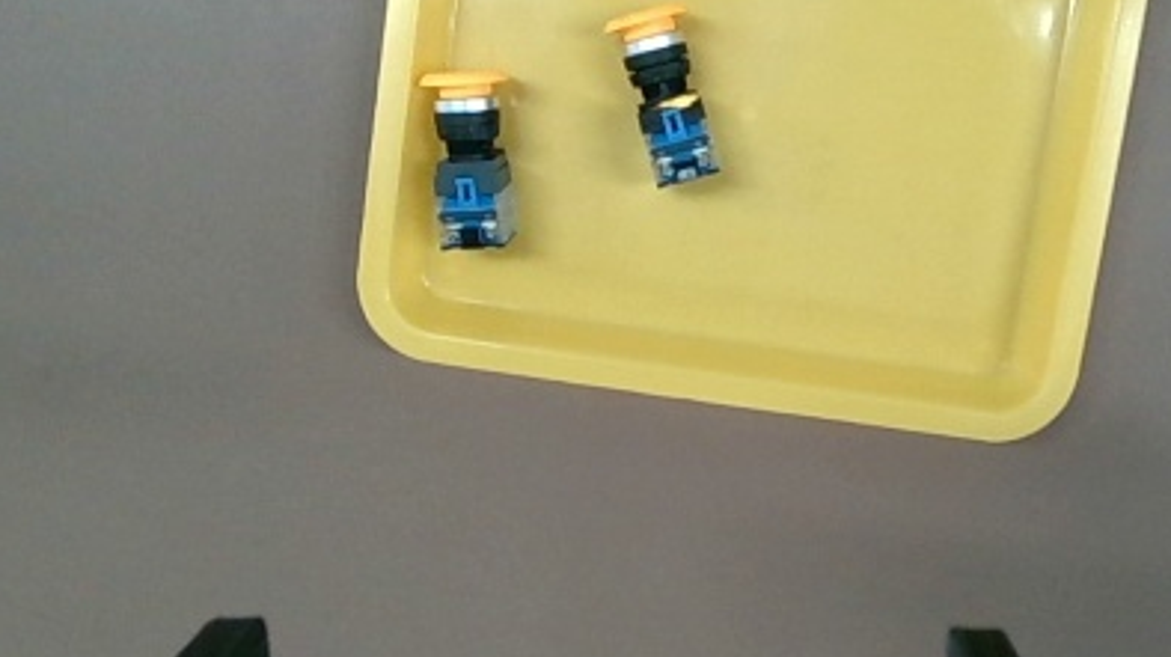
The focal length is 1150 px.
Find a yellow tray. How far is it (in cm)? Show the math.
Location: (913, 4)
Opposite edges: (385, 54), (1115, 161)
Size in pixels = sqrt((1115 - 385)**2 + (161 - 54)**2) = 738 px
Real size ~ 33.4 cm
Depth = focal length * real size / size in pixels = 1150 * 33.4 / 738 = 52.0 cm
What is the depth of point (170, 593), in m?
0.572
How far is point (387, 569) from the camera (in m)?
0.570
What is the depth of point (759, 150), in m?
0.545
